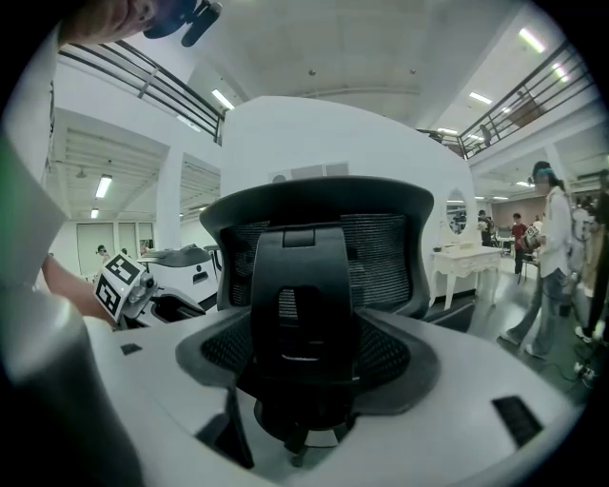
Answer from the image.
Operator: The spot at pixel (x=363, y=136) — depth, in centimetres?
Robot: Roughly 156.0 centimetres.
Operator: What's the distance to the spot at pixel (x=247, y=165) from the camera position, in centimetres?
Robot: That's 196.7 centimetres.
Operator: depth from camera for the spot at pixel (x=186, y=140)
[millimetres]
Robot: Its depth is about 1425 millimetres.
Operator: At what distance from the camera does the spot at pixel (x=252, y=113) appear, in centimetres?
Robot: 191.3 centimetres from the camera.
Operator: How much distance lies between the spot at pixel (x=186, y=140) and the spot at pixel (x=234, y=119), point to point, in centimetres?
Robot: I'd say 110.0 centimetres.
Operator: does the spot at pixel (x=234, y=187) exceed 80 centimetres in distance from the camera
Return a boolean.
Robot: true
